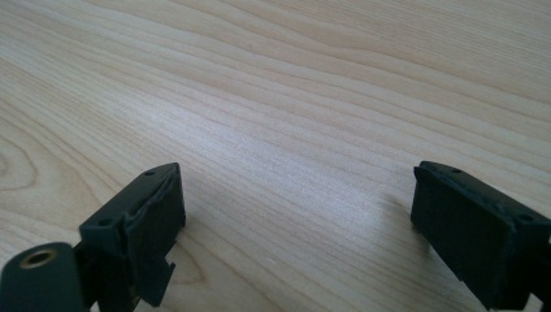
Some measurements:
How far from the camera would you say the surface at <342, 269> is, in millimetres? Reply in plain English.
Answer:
I'd estimate 93 mm.
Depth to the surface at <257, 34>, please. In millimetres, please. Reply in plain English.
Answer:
The surface at <257, 34> sits about 146 mm away.
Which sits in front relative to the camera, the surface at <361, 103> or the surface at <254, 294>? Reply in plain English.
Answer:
I'd say the surface at <254, 294>.
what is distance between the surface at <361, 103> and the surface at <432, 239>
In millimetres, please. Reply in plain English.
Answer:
Somewhere around 65 mm.
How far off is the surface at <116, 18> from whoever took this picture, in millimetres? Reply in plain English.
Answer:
152 mm.
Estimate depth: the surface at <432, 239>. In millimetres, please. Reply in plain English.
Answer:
81 mm or so.
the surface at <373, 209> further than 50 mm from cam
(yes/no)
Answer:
yes
